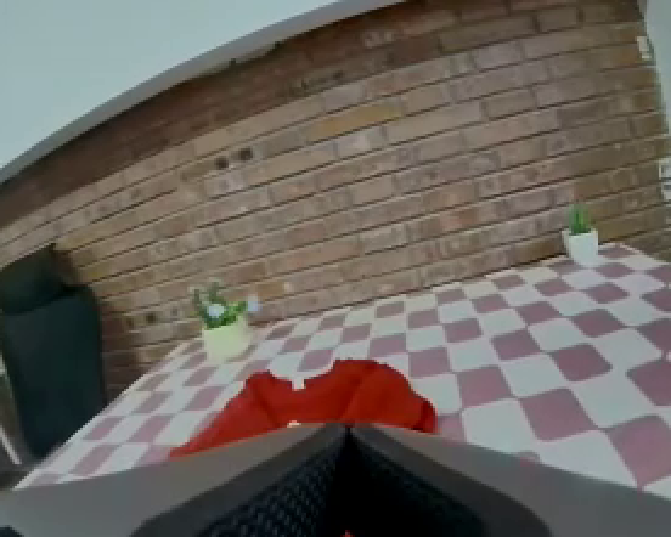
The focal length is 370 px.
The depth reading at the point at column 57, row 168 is one hundred centimetres.
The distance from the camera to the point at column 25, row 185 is one hundred four centimetres.
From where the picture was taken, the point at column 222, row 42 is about sixty-nine centimetres away.
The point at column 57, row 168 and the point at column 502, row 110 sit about one hundred thirty centimetres from each other.
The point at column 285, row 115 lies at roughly eighty-five centimetres from the camera.
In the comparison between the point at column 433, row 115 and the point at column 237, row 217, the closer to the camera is the point at column 433, row 115.
